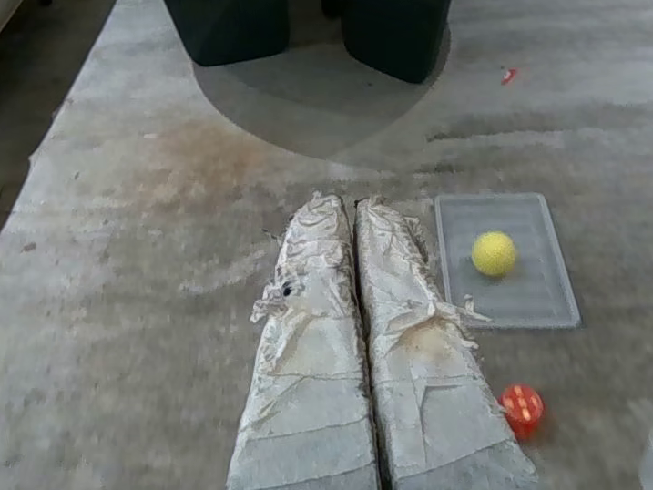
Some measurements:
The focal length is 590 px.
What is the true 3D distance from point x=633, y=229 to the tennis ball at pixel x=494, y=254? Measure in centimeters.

Straight line: 26.7 centimeters.

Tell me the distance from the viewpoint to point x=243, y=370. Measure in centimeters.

Estimated at 83.2 centimeters.

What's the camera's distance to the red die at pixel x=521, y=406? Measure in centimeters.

It's about 71.4 centimeters away.

